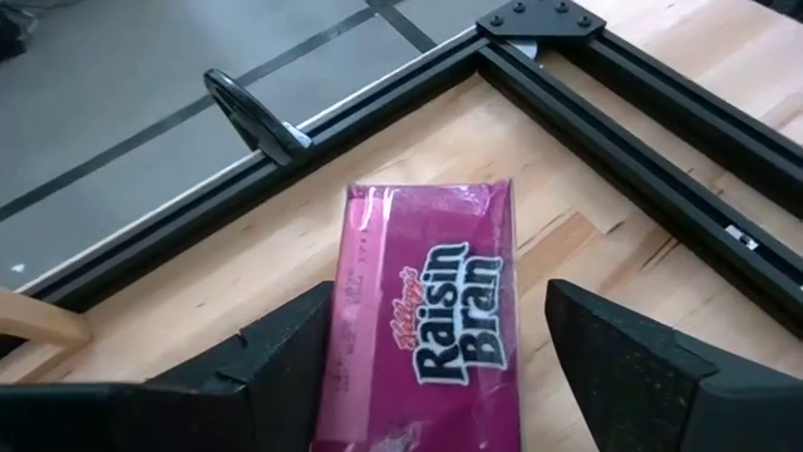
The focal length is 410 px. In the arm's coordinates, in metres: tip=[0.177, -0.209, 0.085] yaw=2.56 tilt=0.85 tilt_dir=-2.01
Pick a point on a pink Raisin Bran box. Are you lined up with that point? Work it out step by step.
Pink Raisin Bran box: at (427, 315)
Where the gripper would land if lowered vertically: (449, 296)
Offset right in the image ≈ -0.004 m
Offset up in the image ≈ -0.010 m
Image right, in the arm's axes = (cos(yaw), sin(yaw)) = (cos(2.56), sin(2.56)) = (-0.836, 0.549)
Image up, in the arm's axes = (-sin(yaw), cos(yaw)) = (-0.549, -0.836)
Move = offset right * image right + offset up * image up = -0.004 * (-0.836, 0.549) + (-0.010) * (-0.549, -0.836) = (0.009, 0.006) m
New position = tip + move = (0.177, -0.209) + (0.009, 0.006) = (0.186, -0.203) m
Distance to move = sqrt(0.009^2 + 0.006^2) = 0.011 m
Lined up (within 0.02 m)? 0.011 < 0.02, so yes
